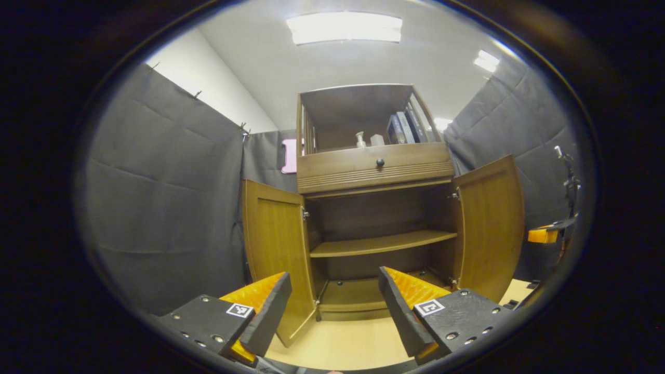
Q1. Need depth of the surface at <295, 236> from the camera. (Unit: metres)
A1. About 0.482 metres.

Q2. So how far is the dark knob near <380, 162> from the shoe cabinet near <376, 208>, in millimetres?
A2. About 385 millimetres.

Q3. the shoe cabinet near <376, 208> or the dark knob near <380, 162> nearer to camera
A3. The dark knob.

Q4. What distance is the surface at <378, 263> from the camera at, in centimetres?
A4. About 79.0 centimetres.

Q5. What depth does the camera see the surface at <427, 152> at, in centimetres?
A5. About 53.4 centimetres.

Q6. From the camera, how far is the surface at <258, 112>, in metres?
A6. About 2.506 metres.

